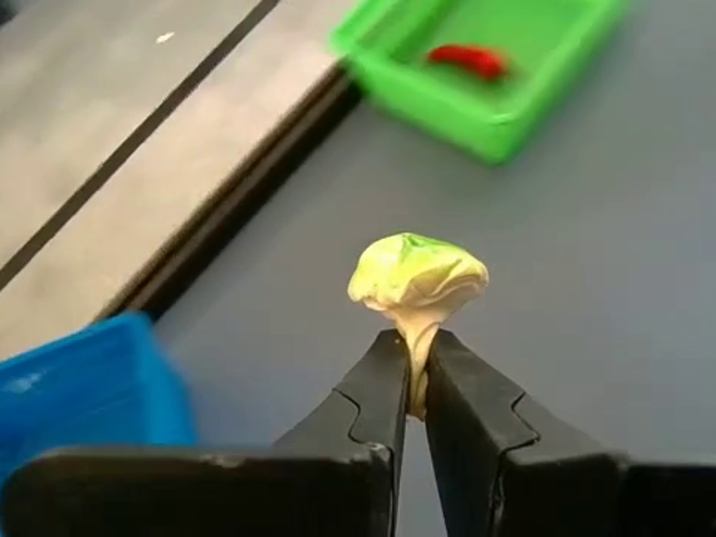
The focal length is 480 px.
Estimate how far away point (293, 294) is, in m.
0.27
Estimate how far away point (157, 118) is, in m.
1.63
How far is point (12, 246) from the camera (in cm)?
155.9
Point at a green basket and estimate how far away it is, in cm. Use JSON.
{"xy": [546, 35], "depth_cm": 28.7}
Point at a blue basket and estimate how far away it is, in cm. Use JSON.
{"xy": [88, 390], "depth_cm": 23.7}
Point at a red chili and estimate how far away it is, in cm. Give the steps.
Pixel: (476, 58)
Edge pixels: (436, 47), (507, 71)
Size in pixels = √((507 - 436)² + (71 - 47)²) = 75 px
True size ≈ 4.6 cm
Depth = focal length · true size / size in pixels = 480 · 4.6 / 75 = 29.4 cm
